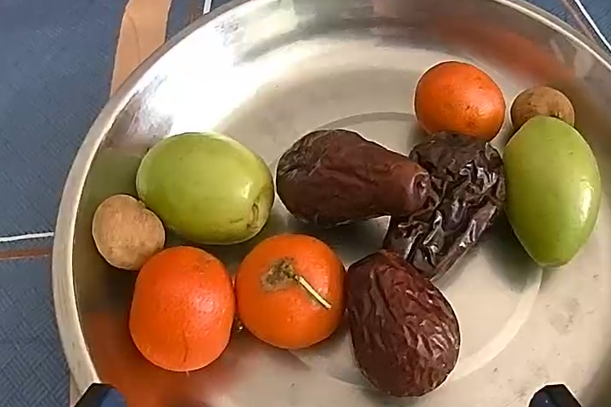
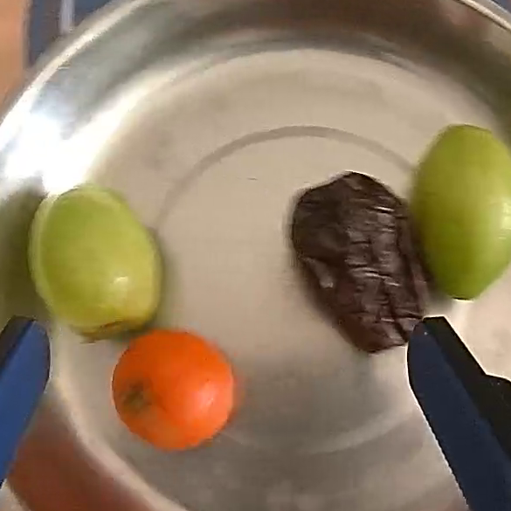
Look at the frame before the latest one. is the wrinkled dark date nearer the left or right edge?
right
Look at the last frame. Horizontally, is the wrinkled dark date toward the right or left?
right
